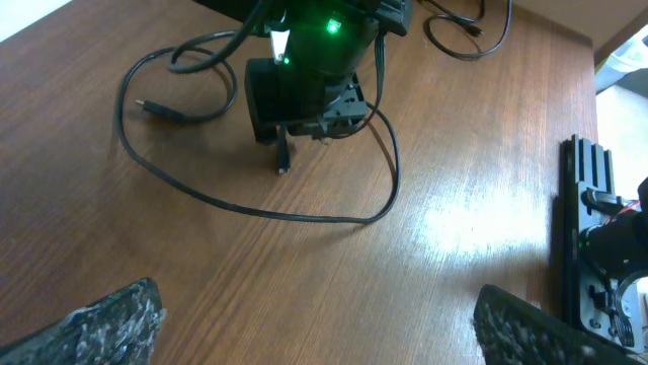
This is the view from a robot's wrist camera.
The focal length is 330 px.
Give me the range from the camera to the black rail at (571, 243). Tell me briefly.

Around 39.8 centimetres.

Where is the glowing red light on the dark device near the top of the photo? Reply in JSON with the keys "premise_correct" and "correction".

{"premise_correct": false, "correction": "The glowing light on the dark device is green, not red."}

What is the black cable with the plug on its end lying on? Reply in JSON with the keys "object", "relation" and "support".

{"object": "black cable", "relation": "on", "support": "brown wooden surface"}

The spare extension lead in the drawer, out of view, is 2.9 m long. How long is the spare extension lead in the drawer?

2.9 m

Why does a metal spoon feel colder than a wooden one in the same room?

Metal conducts heat away from your hand faster than wood does.

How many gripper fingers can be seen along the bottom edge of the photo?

Two gripper fingers

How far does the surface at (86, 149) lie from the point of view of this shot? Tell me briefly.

Roughly 35.6 centimetres from the viewpoint.

